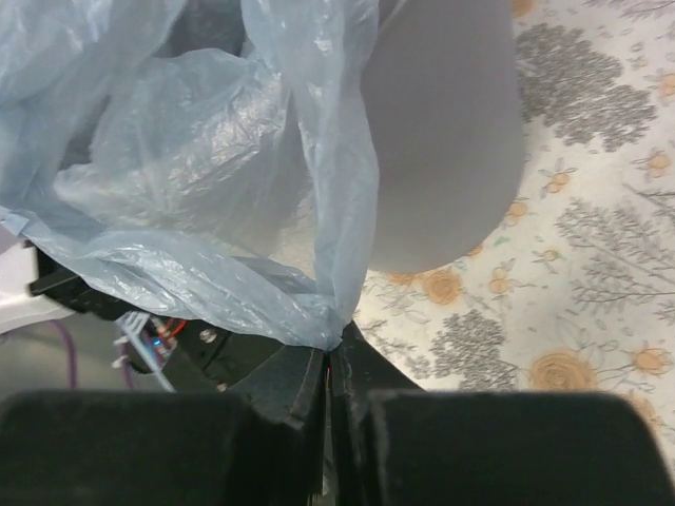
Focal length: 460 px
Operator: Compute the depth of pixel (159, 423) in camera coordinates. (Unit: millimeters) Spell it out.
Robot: Thirty-two millimetres.
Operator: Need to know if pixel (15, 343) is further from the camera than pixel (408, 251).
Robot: Yes.
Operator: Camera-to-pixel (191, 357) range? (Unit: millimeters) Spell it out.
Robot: Four hundred sixty-one millimetres.
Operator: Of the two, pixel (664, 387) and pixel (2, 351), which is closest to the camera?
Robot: Pixel (664, 387).
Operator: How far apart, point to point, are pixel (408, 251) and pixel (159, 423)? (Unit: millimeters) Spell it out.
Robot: Two hundred ninety-eight millimetres.
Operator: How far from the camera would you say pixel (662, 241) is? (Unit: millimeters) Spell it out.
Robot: Two hundred ninety-nine millimetres.
